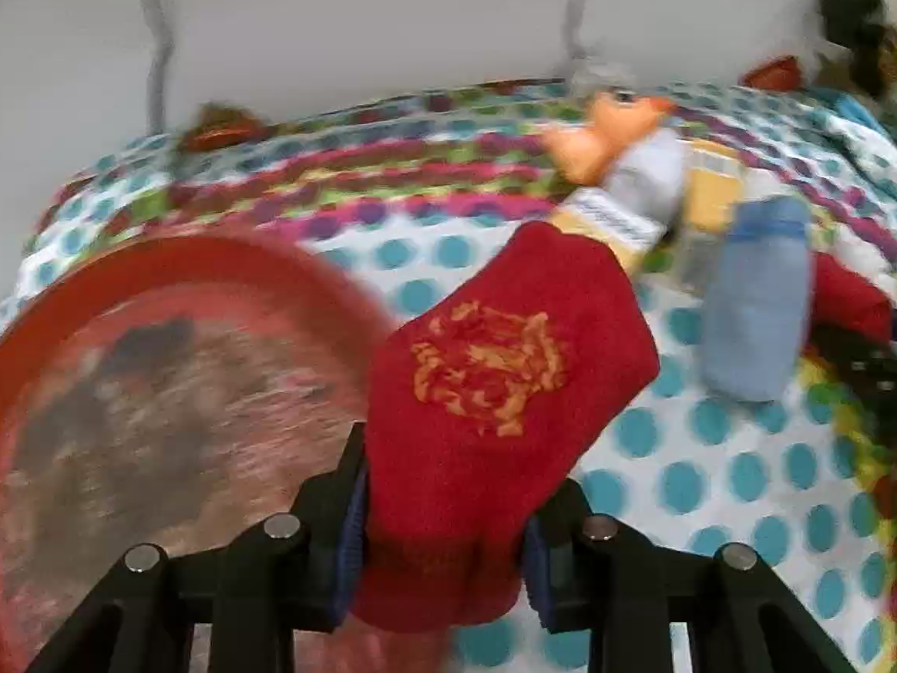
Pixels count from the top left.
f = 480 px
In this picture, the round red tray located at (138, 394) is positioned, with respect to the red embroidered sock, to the left.
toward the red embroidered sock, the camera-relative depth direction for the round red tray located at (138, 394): closer
